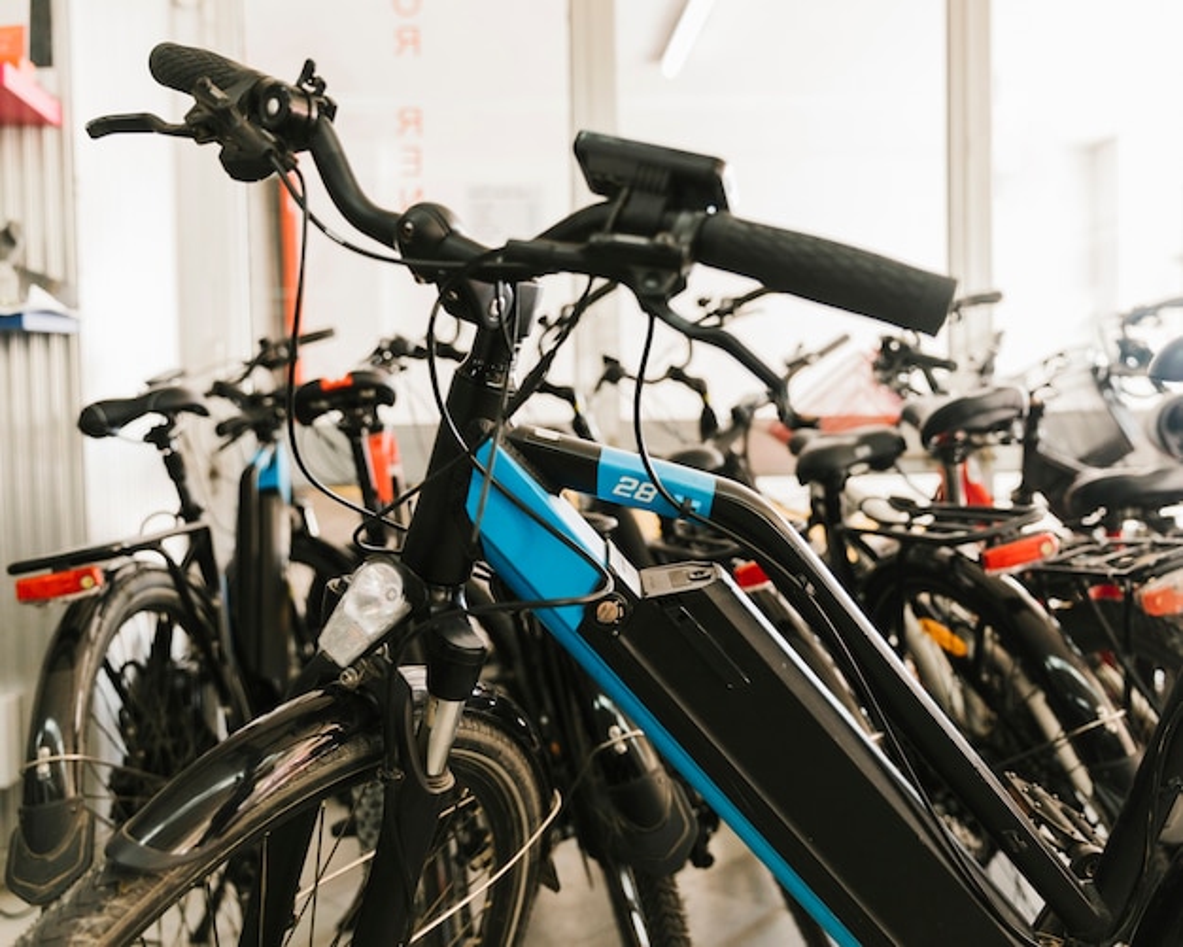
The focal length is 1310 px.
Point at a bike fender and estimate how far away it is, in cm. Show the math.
Position in the image: (265, 766)
Endpoints: (106, 849), (499, 694)
Apparent span = sqrt((499 - 106)^2 + (849 - 694)^2) = 422 px
Real span ≈ 23.9 cm
Distance = focal length * real span / apparent span = 1310 * 23.9 / 422 = 74.2 cm
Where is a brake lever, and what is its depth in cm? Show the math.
Position in the image: (138, 125)
Endpoints: (87, 123), (195, 129)
Apparent span = sqrt((195 - 87)^2 + (129 - 123)^2) = 108 px
Real span ≈ 6.3 cm
Distance = focal length * real span / apparent span = 1310 * 6.3 / 108 = 76.4 cm
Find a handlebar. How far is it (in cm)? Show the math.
Position in the image: (579, 241)
Endpoints: (87, 127), (942, 316)
Apparent span = sqrt((942 - 87)^2 + (316 - 127)^2) = 876 px
Real span ≈ 44.7 cm
Distance = focal length * real span / apparent span = 1310 * 44.7 / 876 = 66.8 cm
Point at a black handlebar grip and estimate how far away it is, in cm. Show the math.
Position in the image: (826, 273)
Endpoints: (700, 235), (947, 309)
Apparent span = sqrt((947 - 700)^2 + (309 - 235)^2) = 258 px
Real span ≈ 12.6 cm
Distance = focal length * real span / apparent span = 1310 * 12.6 / 258 = 64.0 cm
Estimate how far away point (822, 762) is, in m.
0.819
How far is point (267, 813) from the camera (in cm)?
74.6
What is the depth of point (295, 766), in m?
0.755
